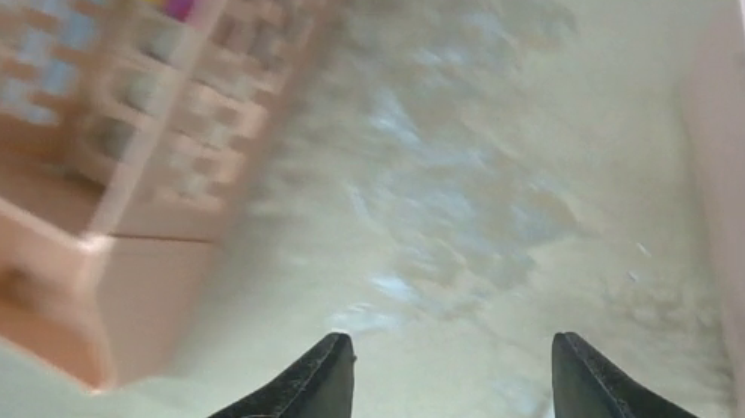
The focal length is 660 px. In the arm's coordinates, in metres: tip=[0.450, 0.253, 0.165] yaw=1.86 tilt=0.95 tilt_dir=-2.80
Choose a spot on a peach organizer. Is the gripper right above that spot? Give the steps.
Peach organizer: at (39, 127)
Spot straight below the gripper: (477, 329)
Offset right in the image ≈ -0.179 m
Offset up in the image ≈ 0.083 m
Image right, in the arm's axes = (cos(yaw), sin(yaw)) = (cos(1.86), sin(1.86)) = (-0.285, 0.958)
Image up, in the arm's axes = (-sin(yaw), cos(yaw)) = (-0.958, -0.285)
Move = offset right × image right + offset up × image up = -0.179 × (-0.285, 0.958) + 0.083 × (-0.958, -0.285) = (-0.028, -0.195) m
Target = tip + move = (0.450, 0.253) + (-0.028, -0.195) = (0.422, 0.058) m
Distance to move = √((-0.028)² + (-0.195)²) = 0.197 m
Lined up (within 0.02 m)? 0.197 ≥ 0.02, so no
